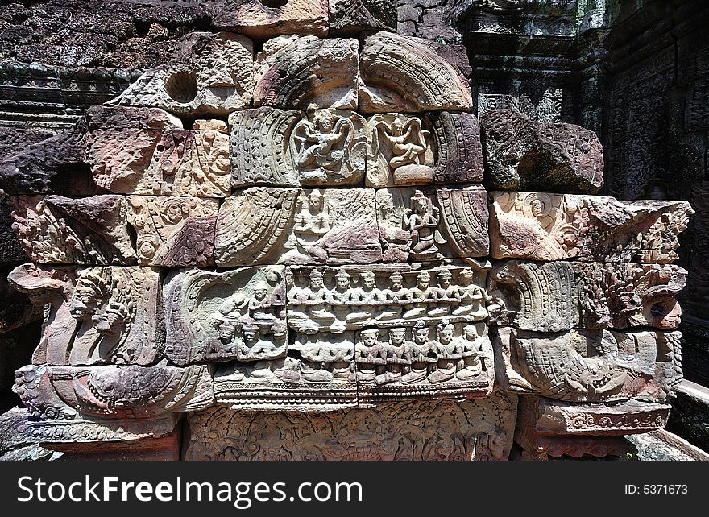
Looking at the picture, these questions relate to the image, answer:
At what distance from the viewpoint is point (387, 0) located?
84.6 inches

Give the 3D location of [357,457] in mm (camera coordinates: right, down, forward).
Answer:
(18, 1290, 2373)

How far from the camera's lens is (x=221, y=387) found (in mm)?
2127

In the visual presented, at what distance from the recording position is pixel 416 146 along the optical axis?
215 cm

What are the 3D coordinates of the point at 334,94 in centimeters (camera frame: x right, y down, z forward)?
(-12, -97, 215)

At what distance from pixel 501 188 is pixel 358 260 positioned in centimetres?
96

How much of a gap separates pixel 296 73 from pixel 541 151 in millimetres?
1476

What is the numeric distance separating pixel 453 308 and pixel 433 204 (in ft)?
2.09

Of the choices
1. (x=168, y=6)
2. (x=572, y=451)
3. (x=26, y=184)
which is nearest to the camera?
(x=26, y=184)

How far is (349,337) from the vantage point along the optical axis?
2189mm

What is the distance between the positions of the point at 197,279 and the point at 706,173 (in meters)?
5.38

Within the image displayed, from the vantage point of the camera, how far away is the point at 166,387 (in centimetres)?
203

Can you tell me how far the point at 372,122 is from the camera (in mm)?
2164

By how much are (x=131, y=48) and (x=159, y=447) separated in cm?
383

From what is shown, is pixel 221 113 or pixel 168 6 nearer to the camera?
pixel 221 113

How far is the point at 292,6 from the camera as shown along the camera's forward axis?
6.81 ft

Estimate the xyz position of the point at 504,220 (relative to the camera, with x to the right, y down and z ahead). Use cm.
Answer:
(88, -22, 214)

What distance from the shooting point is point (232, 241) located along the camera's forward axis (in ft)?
6.76

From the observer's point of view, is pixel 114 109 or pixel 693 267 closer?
pixel 114 109

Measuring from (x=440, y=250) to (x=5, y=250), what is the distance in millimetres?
3269

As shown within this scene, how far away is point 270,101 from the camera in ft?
6.79

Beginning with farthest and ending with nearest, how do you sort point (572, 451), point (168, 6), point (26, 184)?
1. point (168, 6)
2. point (572, 451)
3. point (26, 184)

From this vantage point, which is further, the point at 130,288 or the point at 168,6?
the point at 168,6
